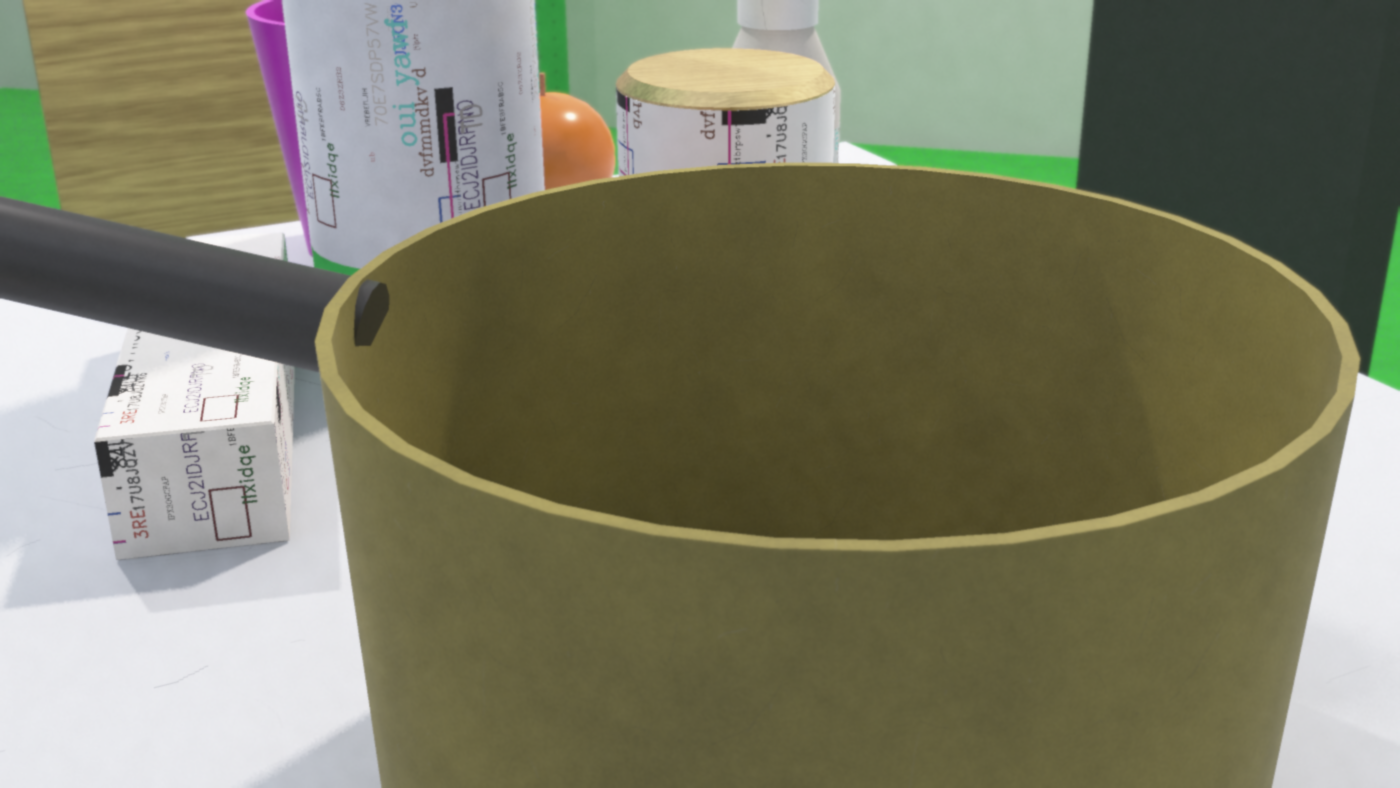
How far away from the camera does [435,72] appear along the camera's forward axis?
0.524m

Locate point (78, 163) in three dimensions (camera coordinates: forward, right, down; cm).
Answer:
(254.5, -101.5, -37.6)

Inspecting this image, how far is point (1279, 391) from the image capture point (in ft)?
1.071

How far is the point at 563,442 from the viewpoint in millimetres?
406

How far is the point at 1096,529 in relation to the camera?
0.227 meters

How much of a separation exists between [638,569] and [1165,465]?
188 millimetres

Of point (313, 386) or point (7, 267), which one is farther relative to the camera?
point (313, 386)

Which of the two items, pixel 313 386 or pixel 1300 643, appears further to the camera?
pixel 313 386

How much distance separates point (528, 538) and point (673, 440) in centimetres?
18.8

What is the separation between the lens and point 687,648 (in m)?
0.234

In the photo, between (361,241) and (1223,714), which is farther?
(361,241)

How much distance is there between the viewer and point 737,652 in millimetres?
232

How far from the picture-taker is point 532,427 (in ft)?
1.303

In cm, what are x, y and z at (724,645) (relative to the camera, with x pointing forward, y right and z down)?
(23.2, 0.4, 3.7)

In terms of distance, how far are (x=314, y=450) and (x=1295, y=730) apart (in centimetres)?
31.0

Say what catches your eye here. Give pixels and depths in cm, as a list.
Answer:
- pot (794,424): 42.9 cm

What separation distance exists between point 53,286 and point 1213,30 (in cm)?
187.4

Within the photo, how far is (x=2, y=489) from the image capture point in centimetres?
48.9
